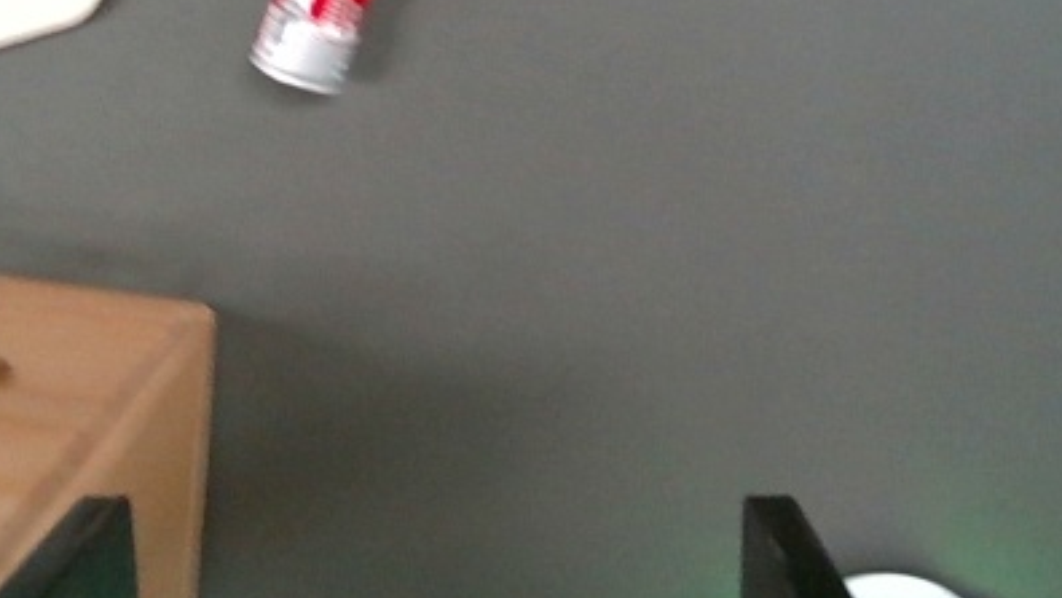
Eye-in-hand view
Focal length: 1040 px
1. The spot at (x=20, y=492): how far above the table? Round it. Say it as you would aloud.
Twenty-two centimetres
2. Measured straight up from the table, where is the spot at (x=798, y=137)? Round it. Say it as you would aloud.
Zero centimetres
